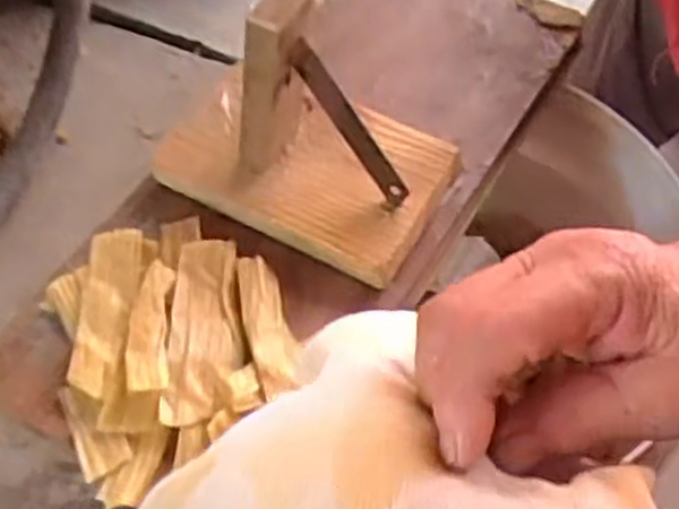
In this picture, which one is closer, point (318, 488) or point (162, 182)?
point (318, 488)

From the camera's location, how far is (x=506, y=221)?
65.2cm

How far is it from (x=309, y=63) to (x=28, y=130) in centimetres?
61.3

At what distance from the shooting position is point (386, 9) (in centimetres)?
54.1

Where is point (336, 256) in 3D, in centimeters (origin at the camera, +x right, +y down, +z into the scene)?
(-0.1, 0.1, 44.7)

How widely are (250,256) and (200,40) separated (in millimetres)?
578

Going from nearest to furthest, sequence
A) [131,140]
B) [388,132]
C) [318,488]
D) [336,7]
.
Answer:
1. [318,488]
2. [388,132]
3. [336,7]
4. [131,140]

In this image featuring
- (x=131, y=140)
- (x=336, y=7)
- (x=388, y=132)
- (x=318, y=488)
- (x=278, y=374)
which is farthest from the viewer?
(x=131, y=140)

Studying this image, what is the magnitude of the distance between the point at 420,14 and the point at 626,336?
333 millimetres

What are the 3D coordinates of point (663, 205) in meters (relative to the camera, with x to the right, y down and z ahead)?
(0.192, -0.029, 0.528)

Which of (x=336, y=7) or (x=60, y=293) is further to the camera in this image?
(x=336, y=7)

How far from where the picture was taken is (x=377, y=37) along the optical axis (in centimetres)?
52.4

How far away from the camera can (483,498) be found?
24.2 cm

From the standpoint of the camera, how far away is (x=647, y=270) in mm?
259

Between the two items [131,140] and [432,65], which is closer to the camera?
[432,65]

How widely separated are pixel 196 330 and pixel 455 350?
0.662ft

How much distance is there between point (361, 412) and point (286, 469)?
27 millimetres

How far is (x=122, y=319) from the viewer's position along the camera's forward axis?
1.426 feet

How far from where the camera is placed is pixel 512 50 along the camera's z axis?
0.532 m

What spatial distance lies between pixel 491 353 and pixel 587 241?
4.8 cm

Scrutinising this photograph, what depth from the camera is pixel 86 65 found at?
38.34 inches

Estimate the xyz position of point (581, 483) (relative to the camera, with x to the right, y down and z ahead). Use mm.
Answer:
(68, 64, 253)

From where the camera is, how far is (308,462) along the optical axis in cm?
25.3
